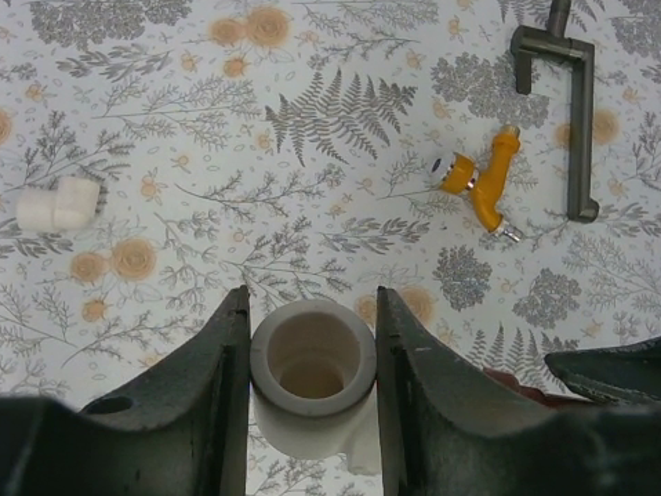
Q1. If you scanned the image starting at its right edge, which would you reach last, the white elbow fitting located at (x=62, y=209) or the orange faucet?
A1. the white elbow fitting

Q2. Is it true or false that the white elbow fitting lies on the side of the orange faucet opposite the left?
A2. false

